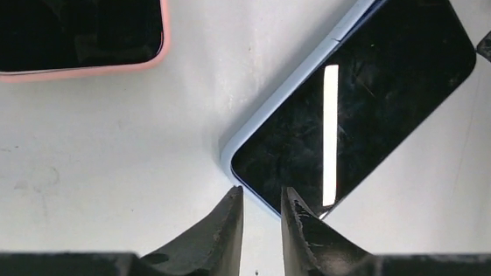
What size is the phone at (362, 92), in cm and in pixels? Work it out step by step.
True size ≈ 15.3 cm
Edge pixels: (261, 203), (448, 0)
Size in pixels = √((448 − 261)² + (203 − 0)²) = 276 px
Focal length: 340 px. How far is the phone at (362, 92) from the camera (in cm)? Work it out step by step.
Depth = focal length × true size / size in pixels = 340 × 15.3 / 276 = 18.8 cm
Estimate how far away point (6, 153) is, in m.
0.143
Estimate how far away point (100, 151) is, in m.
0.157
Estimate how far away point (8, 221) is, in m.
0.152
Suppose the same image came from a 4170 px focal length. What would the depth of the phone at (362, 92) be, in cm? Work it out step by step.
Depth = focal length × true size / size in pixels = 4170 × 15.3 / 276 = 231.2 cm
